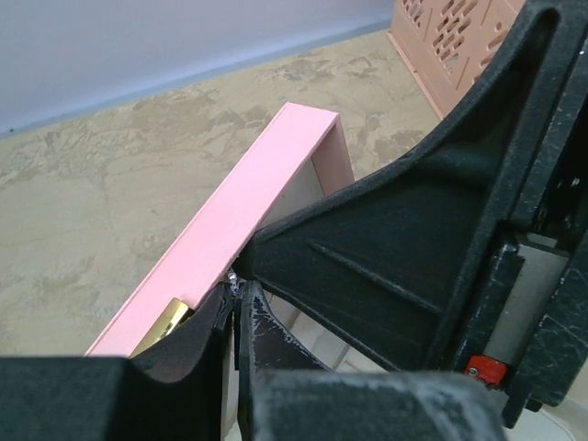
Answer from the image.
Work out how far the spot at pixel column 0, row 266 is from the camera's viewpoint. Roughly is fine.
16 inches
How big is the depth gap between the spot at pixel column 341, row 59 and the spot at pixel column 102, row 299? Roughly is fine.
5 inches
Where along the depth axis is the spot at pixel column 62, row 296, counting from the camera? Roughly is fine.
16 inches
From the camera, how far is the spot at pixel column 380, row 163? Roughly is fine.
18 inches
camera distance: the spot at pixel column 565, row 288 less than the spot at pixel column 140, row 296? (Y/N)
Y
